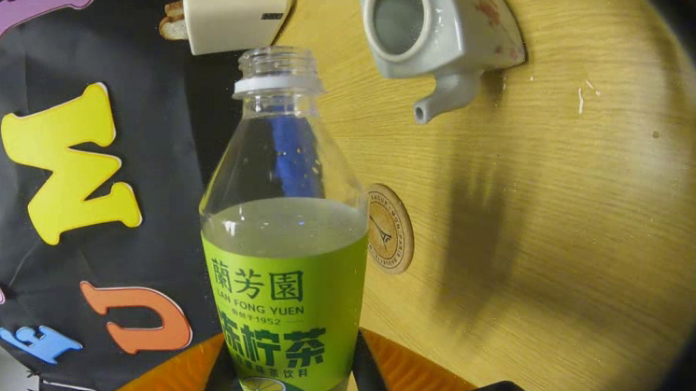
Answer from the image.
How far into the scene is the bottle near x=285, y=262, counting from the camera? -> Estimated at 81 millimeters.
Please determine how far apart point x=522, y=332 and the bottle near x=285, y=262 are. -> About 169 millimeters apart.
What is the depth value of point x=185, y=296? -> It's 574 millimeters away.
How far does point x=346, y=178 lie from the point of view of this shot? -> About 97 millimeters from the camera.
